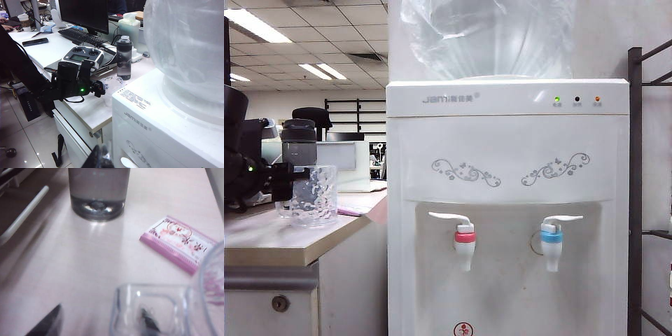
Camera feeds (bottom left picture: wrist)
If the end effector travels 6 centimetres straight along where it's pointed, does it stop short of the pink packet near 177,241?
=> Yes
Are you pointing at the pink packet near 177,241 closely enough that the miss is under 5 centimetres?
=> No
